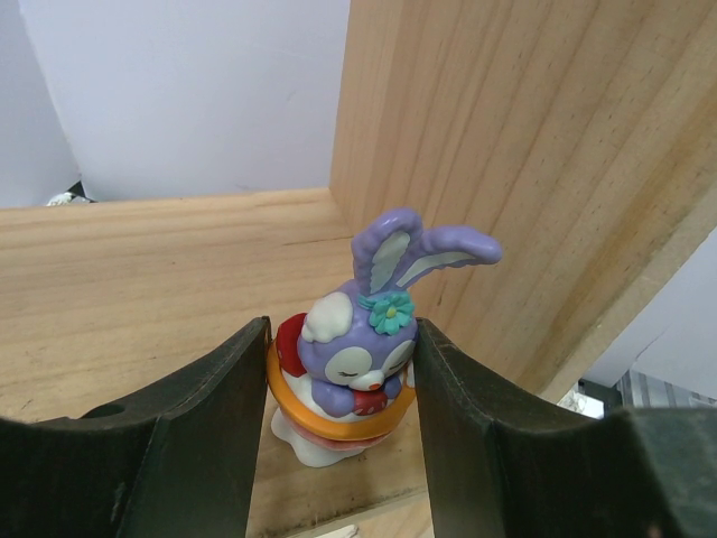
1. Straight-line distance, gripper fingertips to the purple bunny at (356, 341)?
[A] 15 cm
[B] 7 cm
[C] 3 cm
C
